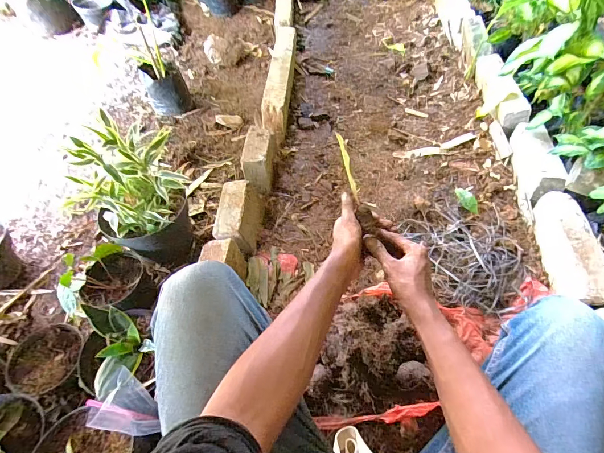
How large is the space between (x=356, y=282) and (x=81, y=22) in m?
1.99

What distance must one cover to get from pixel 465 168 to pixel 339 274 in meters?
0.83

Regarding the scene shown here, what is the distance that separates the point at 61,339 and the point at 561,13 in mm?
1513

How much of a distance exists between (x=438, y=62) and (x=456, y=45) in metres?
0.12

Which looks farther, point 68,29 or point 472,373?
point 68,29

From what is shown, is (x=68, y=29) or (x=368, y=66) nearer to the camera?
(x=368, y=66)

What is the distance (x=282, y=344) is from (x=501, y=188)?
916 mm

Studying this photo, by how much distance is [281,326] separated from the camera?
43.4cm

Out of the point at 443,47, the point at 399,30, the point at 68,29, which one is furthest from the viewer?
the point at 68,29

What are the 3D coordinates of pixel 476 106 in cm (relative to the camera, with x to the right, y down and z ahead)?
(65.9, -45.4, 126.4)

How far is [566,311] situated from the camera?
433mm

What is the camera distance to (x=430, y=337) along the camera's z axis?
1.449 ft

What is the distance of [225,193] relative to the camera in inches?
38.17

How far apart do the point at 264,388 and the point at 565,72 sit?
3.565 feet

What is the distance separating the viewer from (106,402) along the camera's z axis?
2.021 feet

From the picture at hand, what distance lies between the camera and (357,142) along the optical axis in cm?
127.7

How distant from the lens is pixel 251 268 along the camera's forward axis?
36.05 inches

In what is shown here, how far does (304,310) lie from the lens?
1.484 ft

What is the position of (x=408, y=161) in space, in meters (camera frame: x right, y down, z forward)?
(0.373, -0.227, 1.185)

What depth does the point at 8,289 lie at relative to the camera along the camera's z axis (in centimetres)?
101.8

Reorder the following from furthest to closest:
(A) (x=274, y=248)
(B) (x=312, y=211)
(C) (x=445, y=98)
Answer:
(C) (x=445, y=98), (B) (x=312, y=211), (A) (x=274, y=248)

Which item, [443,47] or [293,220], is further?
[443,47]

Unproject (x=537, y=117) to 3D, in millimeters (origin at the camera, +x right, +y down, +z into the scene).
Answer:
(681, -315, 958)
